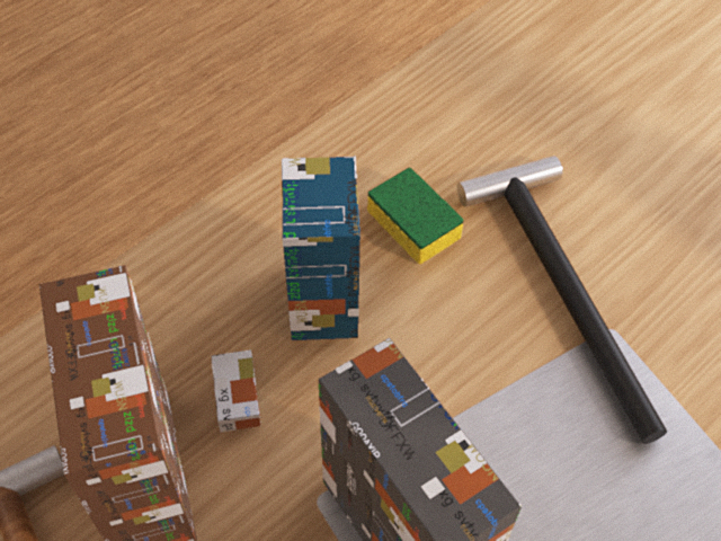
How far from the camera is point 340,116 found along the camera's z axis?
1.13m

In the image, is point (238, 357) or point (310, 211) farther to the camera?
point (238, 357)

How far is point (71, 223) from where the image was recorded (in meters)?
2.03

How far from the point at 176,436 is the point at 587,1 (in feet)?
2.42

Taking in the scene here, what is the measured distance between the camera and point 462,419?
3.020 feet

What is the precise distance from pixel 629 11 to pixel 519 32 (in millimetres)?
143

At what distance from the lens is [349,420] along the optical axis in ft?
2.31

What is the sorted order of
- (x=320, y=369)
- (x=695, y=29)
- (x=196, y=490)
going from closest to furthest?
(x=196, y=490) → (x=320, y=369) → (x=695, y=29)

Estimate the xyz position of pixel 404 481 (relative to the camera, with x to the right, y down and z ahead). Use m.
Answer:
(0.030, 0.143, 0.679)

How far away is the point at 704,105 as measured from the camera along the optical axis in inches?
45.01

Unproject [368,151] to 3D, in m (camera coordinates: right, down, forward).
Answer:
(0.009, -0.130, 1.099)

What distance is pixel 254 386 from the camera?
0.91 metres

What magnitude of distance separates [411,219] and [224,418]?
0.908 feet

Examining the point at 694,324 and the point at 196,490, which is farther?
the point at 694,324

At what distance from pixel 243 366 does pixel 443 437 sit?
0.28 meters

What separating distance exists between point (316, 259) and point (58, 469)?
289 mm

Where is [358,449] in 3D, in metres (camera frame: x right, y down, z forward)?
(-0.001, 0.128, 0.716)

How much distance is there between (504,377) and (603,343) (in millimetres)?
98

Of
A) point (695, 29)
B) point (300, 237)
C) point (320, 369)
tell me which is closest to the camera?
point (300, 237)

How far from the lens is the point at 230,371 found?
3.016 ft

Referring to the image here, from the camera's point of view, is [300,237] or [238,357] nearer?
[300,237]

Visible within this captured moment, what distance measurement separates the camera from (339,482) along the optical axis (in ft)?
2.71

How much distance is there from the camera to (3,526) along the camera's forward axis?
0.84 meters
